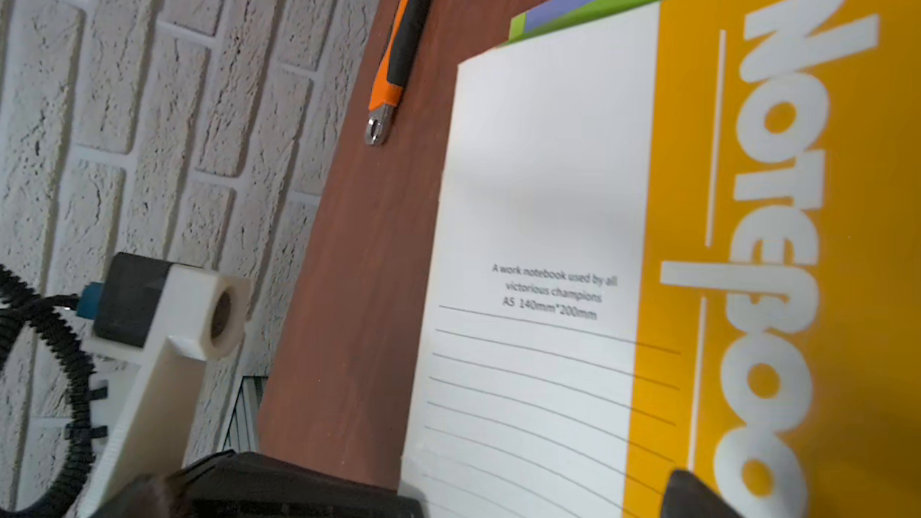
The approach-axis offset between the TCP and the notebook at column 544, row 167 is 4.2 in.
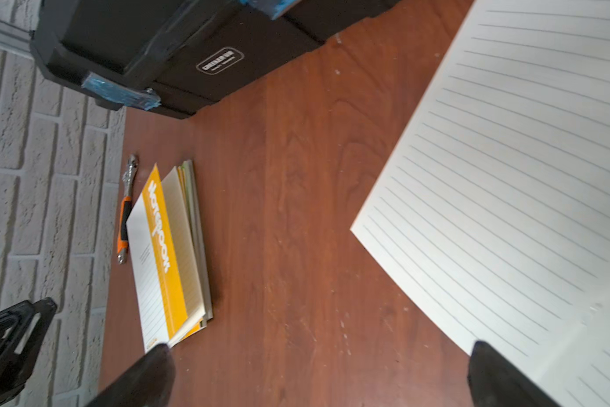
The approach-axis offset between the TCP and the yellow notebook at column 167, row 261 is 9.4 in.
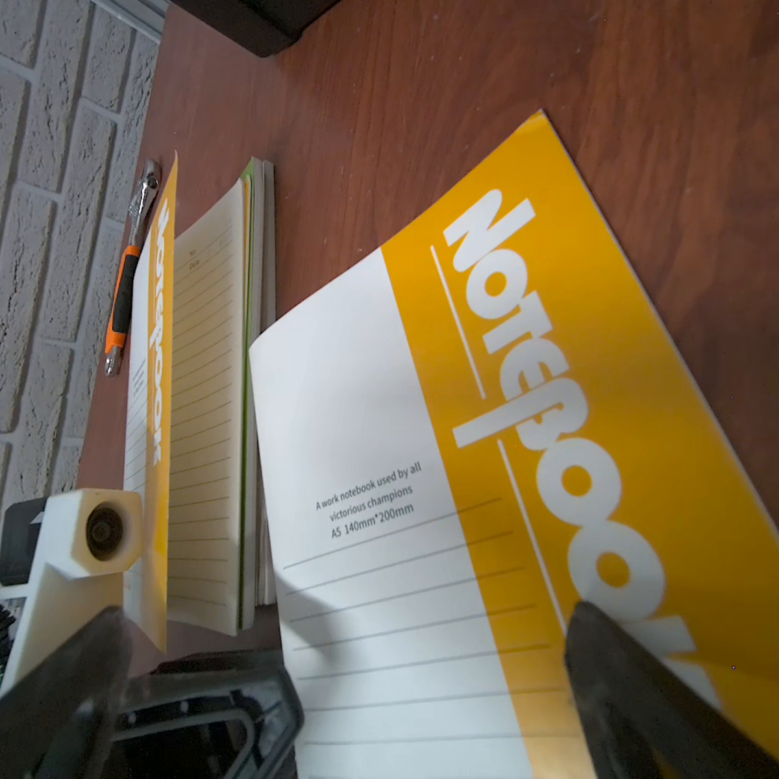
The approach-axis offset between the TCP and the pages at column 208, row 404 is 5.0 in.
